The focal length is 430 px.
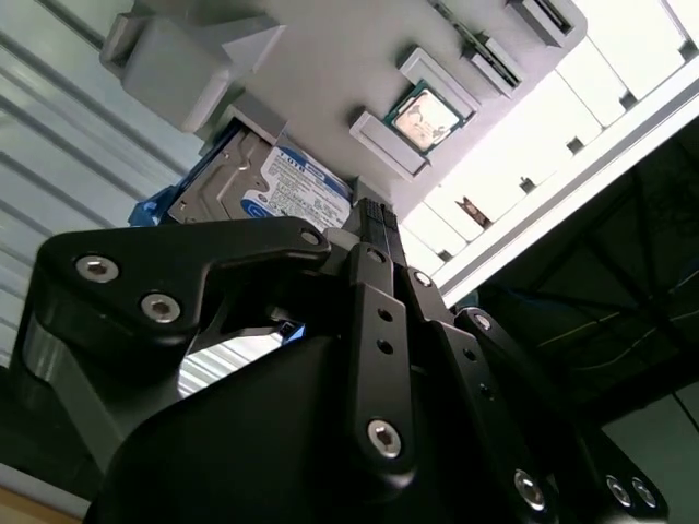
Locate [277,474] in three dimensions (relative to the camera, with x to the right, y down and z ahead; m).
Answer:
(-0.010, 0.030, 0.060)

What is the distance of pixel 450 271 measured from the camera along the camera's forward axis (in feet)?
1.154

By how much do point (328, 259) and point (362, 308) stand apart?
0.095 ft

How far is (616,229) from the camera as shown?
1.184 meters

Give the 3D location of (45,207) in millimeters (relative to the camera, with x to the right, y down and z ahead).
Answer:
(-236, -40, 332)

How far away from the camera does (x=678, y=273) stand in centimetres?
127.3

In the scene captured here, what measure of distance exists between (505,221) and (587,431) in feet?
0.825

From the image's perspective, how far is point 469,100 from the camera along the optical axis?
0.266 meters

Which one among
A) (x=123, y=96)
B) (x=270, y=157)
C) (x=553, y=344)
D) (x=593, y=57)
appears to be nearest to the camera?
(x=270, y=157)

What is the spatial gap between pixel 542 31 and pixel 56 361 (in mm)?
271

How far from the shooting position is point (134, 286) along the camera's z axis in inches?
2.88

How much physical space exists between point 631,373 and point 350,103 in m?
1.631

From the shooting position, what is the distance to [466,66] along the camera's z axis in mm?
263

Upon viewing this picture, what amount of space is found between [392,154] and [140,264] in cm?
23.0

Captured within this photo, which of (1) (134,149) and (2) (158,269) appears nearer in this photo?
(2) (158,269)

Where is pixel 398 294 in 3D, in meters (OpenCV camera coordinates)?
(0.014, 0.010, 0.124)

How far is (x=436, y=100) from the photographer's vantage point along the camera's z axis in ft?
0.867

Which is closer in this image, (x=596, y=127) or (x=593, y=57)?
(x=593, y=57)

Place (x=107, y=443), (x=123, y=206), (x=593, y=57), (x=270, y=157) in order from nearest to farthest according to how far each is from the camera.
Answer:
1. (x=107, y=443)
2. (x=270, y=157)
3. (x=593, y=57)
4. (x=123, y=206)

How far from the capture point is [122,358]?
6.9 centimetres

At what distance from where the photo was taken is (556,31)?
0.763 feet

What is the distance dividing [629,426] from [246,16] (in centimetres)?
166.6

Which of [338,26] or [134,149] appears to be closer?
[338,26]
